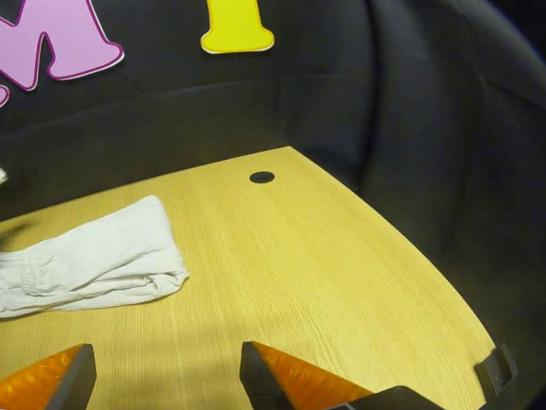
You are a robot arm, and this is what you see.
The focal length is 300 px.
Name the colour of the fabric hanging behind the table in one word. Black
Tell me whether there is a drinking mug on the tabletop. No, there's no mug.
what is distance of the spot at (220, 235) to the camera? 47.8 centimeters.
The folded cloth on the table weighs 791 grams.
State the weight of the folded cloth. 791 grams
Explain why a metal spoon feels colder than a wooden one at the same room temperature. Metal conducts heat away from your hand faster than wood does.
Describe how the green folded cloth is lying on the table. The folded cloth is white, not green; it lies flat at the left.
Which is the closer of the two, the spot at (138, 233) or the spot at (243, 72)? The spot at (138, 233).
